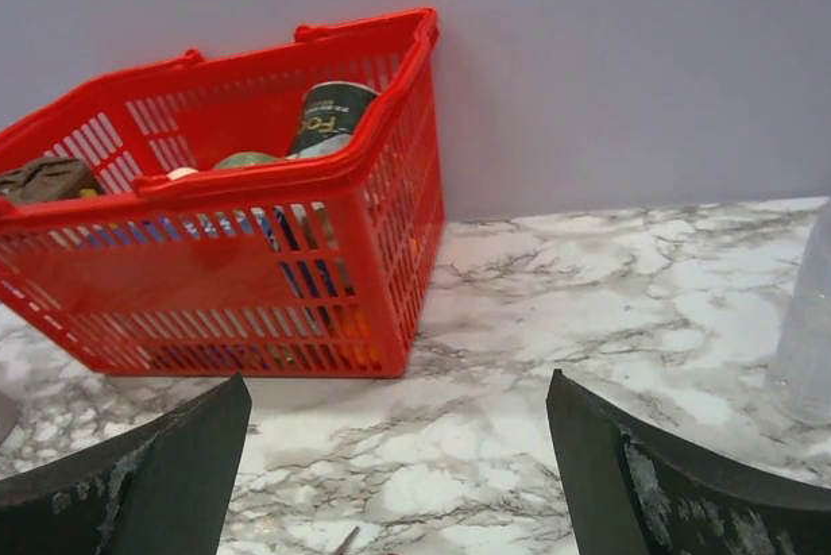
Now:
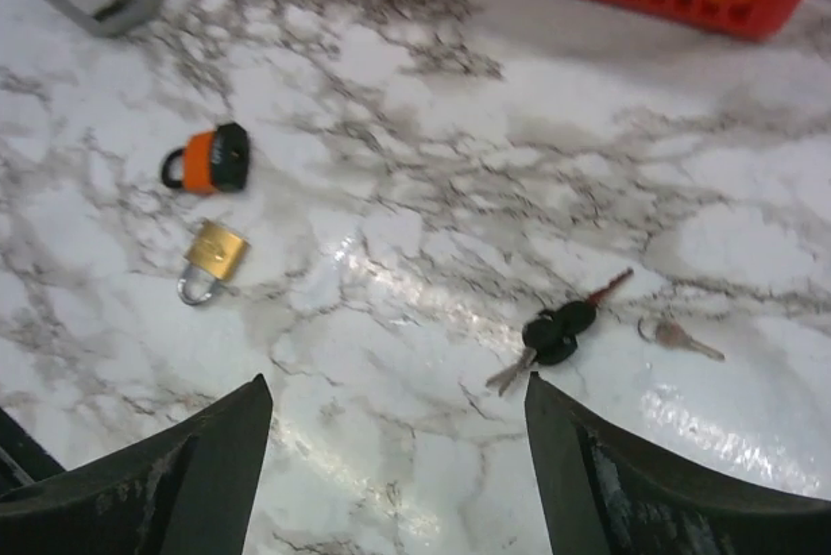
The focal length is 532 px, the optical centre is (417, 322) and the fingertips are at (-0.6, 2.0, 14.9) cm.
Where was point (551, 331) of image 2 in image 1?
out of view
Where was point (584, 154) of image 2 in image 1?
[316, 463]
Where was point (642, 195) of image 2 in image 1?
[356, 477]
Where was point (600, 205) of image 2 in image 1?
[331, 492]
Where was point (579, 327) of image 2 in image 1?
out of view
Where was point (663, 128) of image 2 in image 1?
[360, 435]
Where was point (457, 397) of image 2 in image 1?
out of view
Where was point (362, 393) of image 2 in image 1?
out of view
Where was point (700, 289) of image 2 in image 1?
[403, 525]
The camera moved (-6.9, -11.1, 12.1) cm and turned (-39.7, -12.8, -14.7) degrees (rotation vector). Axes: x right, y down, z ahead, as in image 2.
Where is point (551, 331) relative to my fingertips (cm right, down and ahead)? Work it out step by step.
Match in image 1: out of view, so can't triangulate
Depth ≈ 27.7 cm
Right of the camera = (x − centre x) × depth ÷ focal length = (551 − 417) × 27.7 ÷ 532 = 7.0 cm
Down from the camera = (y − centre y) × depth ÷ focal length = (331 − 322) × 27.7 ÷ 532 = 0.5 cm
From the fingertips = (right, down, depth) − fingertips = (7.0, 0.5, 27.7) − (-0.6, 2.0, 14.9) = (7.6, -1.5, 12.8) cm
Between the fingers? no
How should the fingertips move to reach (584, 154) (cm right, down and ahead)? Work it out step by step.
Match in image 1: (316, 463)
Lens distortion: small
Corrected for the turn = (316, 463) rotated by (39.7, 12.8, 14.7) degrees = (454, 62)
Shift in x = 454 − 584 = -130 px
Pixels from centre = 454 − 417 = 37 px
Depth = (focal length × move right − pixels from centre × move ahead) ÷ shift = (532 × (-6.9) − 37 × 12.1) ÷ (-130) = (-3670.8 − 447.7) ÷ (-130) = -4118.5 ÷ (-130) = 31.7 cm
Right of the camera = (x − centre x) × depth ÷ focal length = (584 − 417) × 31.7 ÷ 532 = 10.0 cm
Down from the camera = (y − centre y) × depth ÷ focal length = (154 − 322) × 31.7 ÷ 532 = -10.0 cm
From the fingertips = (right, down, depth) − fingertips = (10.0, -10.0, 31.7) − (-0.6, 2.0, 14.9) = (10.6, -12.0, 16.8) cm
Between the fingers? no
